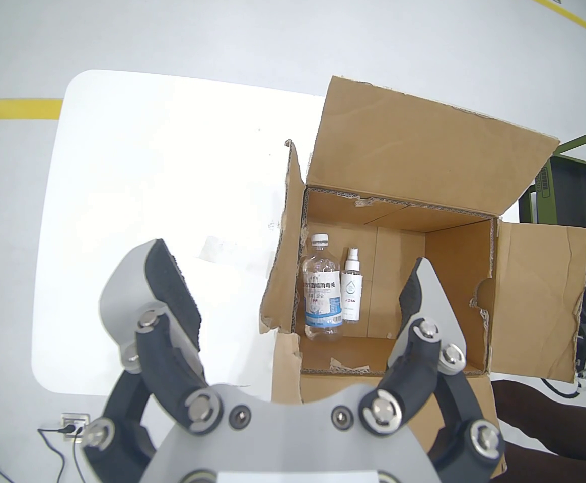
For this image, determine the depth of pixel <511, 360>. Measure in cm. Just the number. Answer: 32.5
Figure out whether pixel <367, 90> or pixel <407, 268> is nearer the camera. Answer: pixel <367, 90>
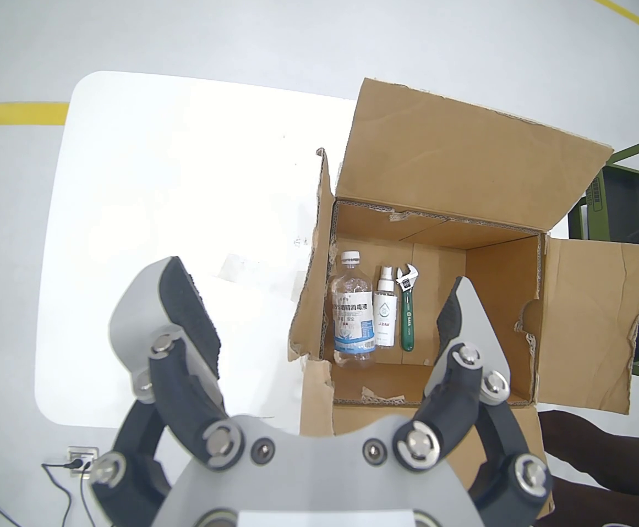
For this image, determine the depth of pixel <519, 398>. Measure in cm. Just the number. Answer: 33.8
Figure out whether pixel <593, 313> or pixel <261, 109> is nearer the camera. Answer: pixel <593, 313>
